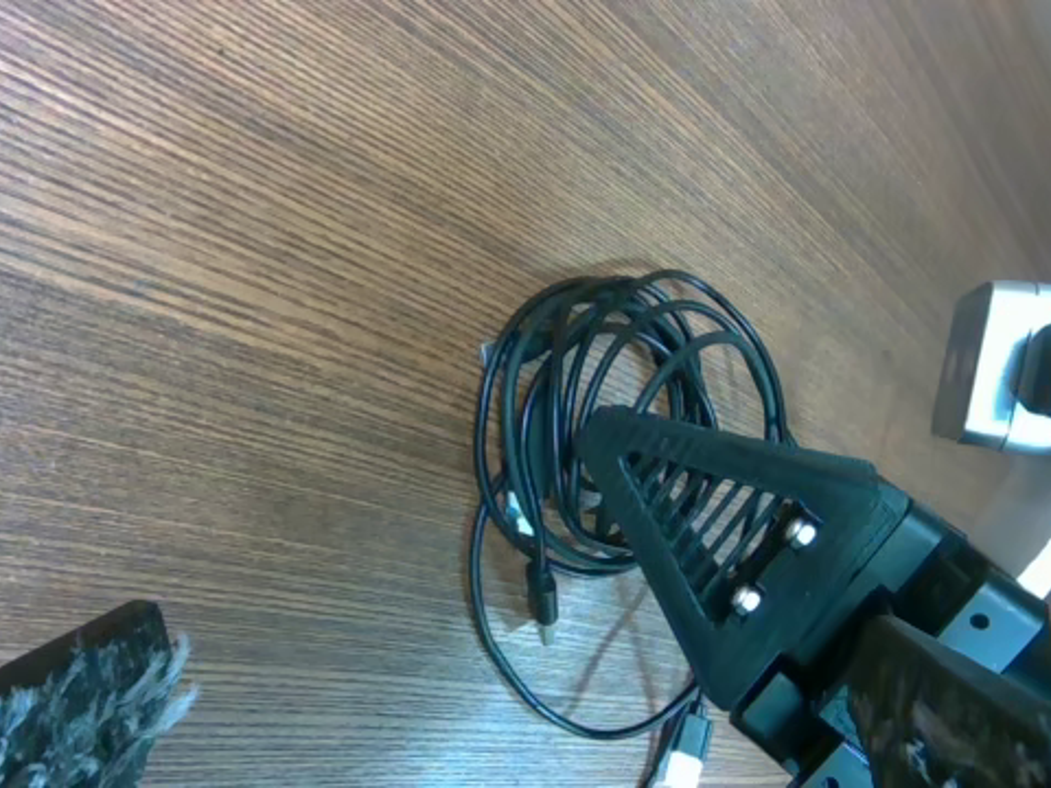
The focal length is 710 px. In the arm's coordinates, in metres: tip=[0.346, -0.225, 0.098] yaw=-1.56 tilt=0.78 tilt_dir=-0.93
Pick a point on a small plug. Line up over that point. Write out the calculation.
Small plug: pixel (541, 578)
Spot straight below the gripper: (247, 512)
Error right in the picture ≈ 0.095 m
Error up in the picture ≈ -0.032 m
Picture right, in the arm's axes = (cos(yaw), sin(yaw)) = (cos(-1.56), sin(-1.56)) = (0.011, -1.000)
Picture up, in the arm's axes = (-sin(yaw), cos(yaw)) = (1.000, 0.011)
Move = error right × picture right + error up × picture up = 0.095 × (0.011, -1.000) + (-0.032) × (1.000, 0.011) = (-0.031, -0.095) m
Target = tip + move = (0.346, -0.225) + (-0.031, -0.095) = (0.315, -0.320) m
Distance to move = √((-0.031)² + (-0.095)²) = 0.100 m
Lined up already (within 0.02 m)? 0.100 ≥ 0.02, so no
